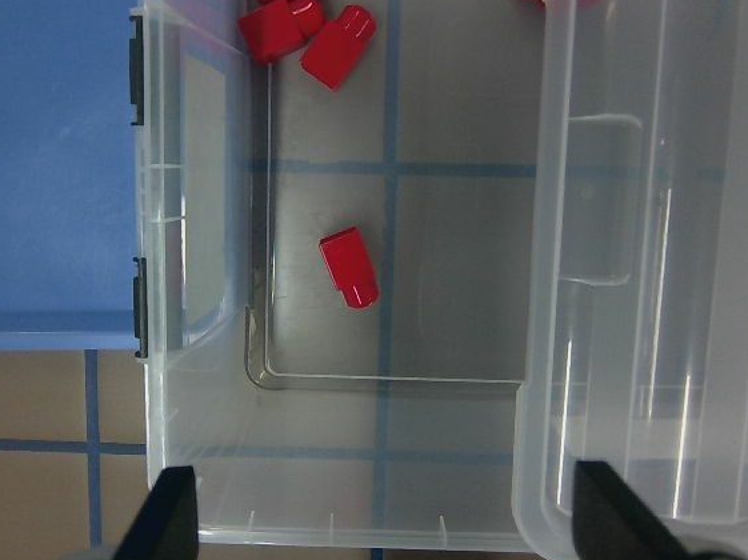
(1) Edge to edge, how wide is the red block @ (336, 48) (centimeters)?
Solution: Somewhere near 3.2 centimetres.
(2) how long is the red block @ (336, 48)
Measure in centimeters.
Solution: 5.9 centimetres end to end.
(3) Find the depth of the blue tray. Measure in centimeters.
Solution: Maybe 48.2 centimetres.
